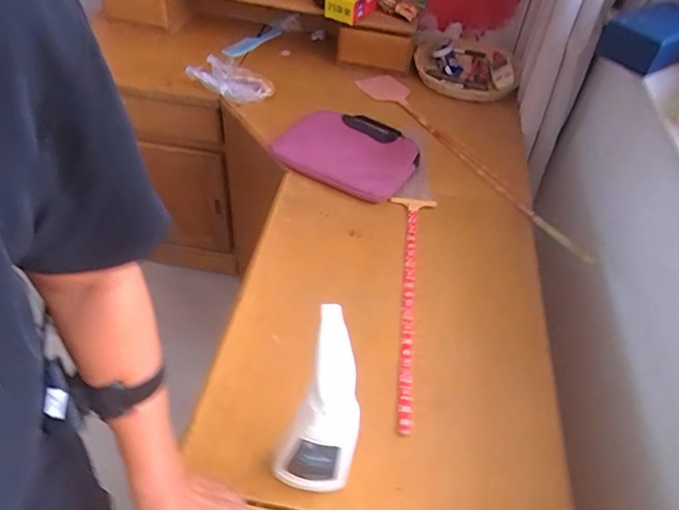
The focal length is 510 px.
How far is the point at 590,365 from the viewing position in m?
1.008

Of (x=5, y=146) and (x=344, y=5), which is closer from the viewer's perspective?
(x=5, y=146)

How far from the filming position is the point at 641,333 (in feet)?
3.311

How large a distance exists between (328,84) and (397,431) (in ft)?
3.202

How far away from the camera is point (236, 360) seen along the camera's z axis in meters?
0.727

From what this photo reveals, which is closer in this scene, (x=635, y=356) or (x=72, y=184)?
(x=72, y=184)

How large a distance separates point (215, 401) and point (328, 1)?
3.237 ft

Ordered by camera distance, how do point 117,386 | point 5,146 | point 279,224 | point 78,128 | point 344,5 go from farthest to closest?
1. point 344,5
2. point 279,224
3. point 117,386
4. point 78,128
5. point 5,146

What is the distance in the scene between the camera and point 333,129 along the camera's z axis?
110.3 centimetres

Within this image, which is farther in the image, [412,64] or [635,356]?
[412,64]

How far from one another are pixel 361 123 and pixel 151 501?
33.50 inches

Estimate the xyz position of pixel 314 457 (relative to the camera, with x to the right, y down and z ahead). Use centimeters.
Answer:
(-2.6, 21.4, 53.8)

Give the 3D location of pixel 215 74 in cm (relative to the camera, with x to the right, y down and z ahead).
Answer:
(-27.2, -39.5, 111.4)

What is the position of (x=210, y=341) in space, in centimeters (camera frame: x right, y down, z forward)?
(-30.5, 20.5, 120.0)

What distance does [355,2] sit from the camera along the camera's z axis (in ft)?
3.956

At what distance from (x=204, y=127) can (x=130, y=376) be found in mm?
964

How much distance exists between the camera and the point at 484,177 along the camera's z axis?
1.071 m

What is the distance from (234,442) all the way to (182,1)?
1221mm

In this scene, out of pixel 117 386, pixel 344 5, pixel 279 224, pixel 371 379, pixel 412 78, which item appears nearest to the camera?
pixel 117 386

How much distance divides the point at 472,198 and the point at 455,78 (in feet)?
1.351

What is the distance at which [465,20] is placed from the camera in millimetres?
1423

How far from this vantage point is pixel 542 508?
2.032 ft

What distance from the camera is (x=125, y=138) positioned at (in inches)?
11.56
